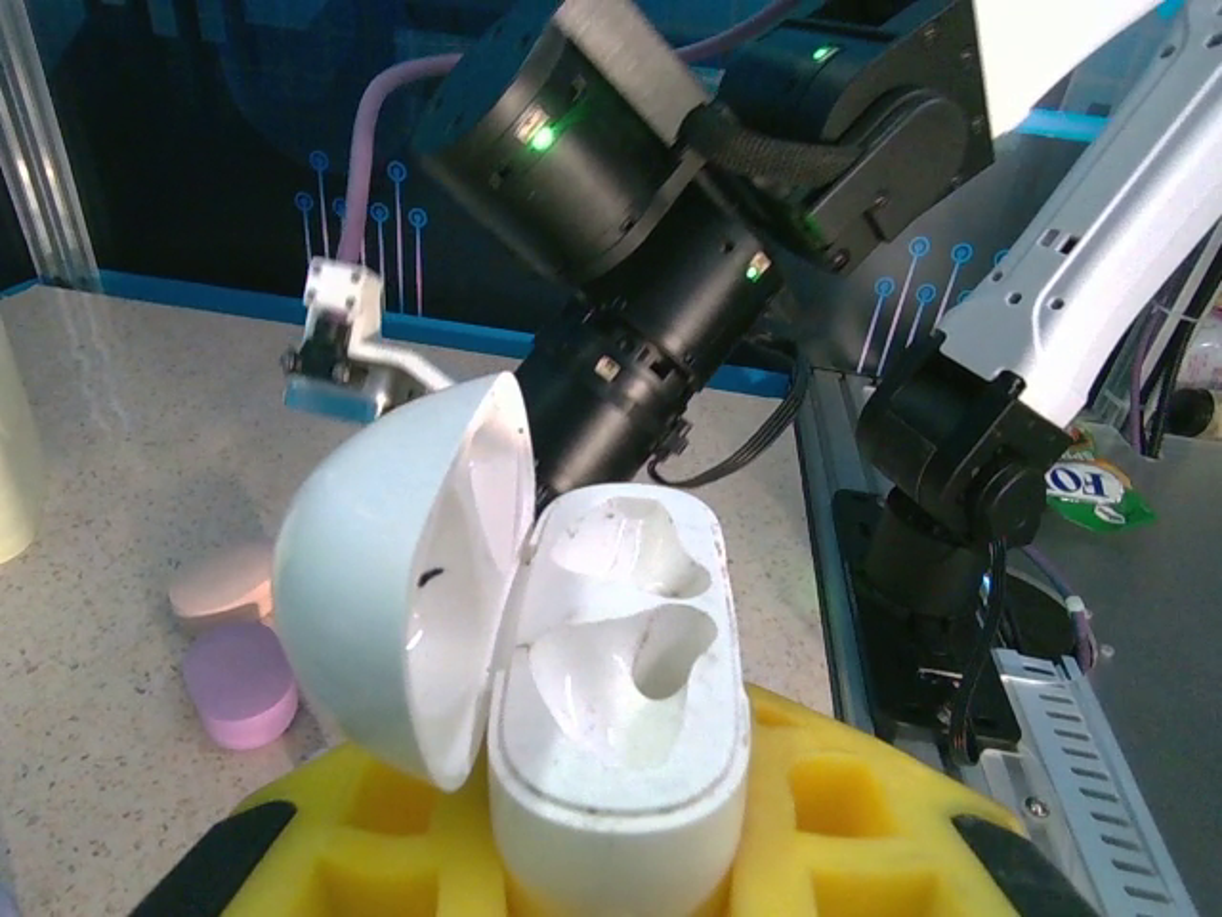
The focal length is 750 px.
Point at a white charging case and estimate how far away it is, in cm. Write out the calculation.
Position in the image: (447, 621)
Edges: (342, 447), (741, 821)
Span in the image = √((741 − 342)² + (821 − 447)²) = 547 px
True span ≈ 4.2 cm
Distance from the camera = focal length × true span ÷ span in the image = 750 × 4.2 ÷ 547 = 5.8 cm
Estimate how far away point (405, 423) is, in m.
0.065
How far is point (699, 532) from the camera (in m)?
0.079
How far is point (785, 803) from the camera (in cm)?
6.1
